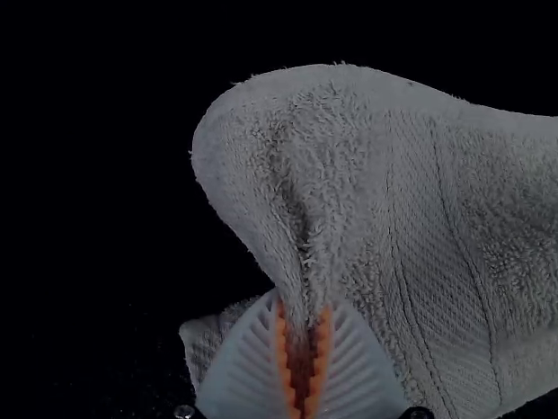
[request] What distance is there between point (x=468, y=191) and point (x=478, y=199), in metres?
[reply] 0.004
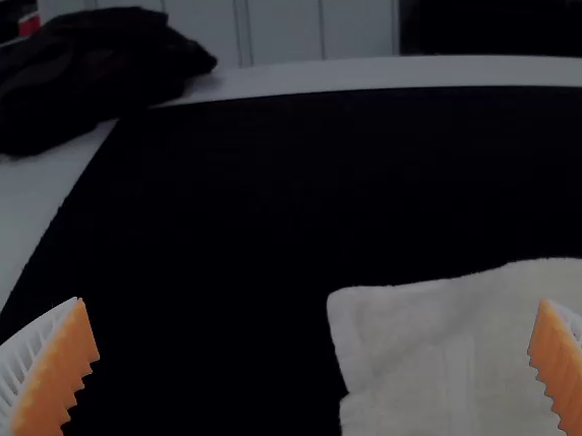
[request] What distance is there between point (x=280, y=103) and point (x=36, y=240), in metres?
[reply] 0.355
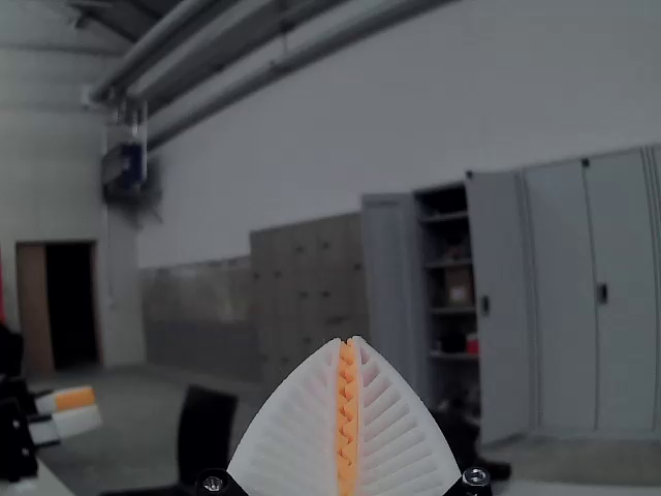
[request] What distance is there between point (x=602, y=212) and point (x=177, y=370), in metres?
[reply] 6.037
